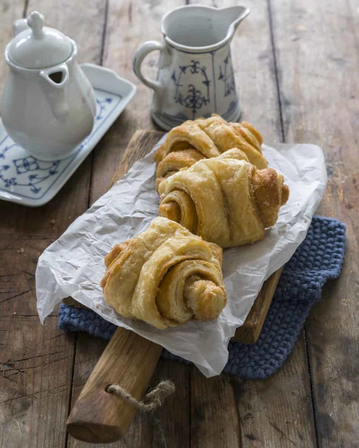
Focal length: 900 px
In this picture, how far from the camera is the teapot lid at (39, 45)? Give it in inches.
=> 33.9in.
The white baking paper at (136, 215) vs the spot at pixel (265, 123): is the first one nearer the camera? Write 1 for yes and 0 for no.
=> 1
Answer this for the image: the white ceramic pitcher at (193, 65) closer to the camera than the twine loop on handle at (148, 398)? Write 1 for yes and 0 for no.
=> 0
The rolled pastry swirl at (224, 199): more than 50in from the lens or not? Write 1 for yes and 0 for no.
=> 0
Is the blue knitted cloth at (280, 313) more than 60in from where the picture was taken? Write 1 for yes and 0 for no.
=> 0
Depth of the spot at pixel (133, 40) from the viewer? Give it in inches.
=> 43.6in.
